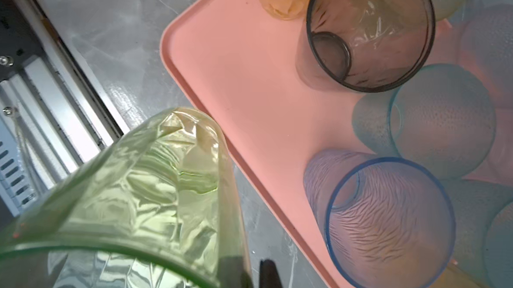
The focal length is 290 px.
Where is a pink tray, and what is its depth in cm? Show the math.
Location: (227, 48)
Opposite edges: (254, 187), (350, 116)
Apparent span = sqrt((350 - 254)^2 + (187 - 116)^2) = 119 px
Real span: about 12.9 cm
Depth = focal length * real span / apparent span = 290 * 12.9 / 119 = 31.4 cm
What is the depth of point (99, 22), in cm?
33.2
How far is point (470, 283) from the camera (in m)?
0.196
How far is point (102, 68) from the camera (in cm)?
33.1
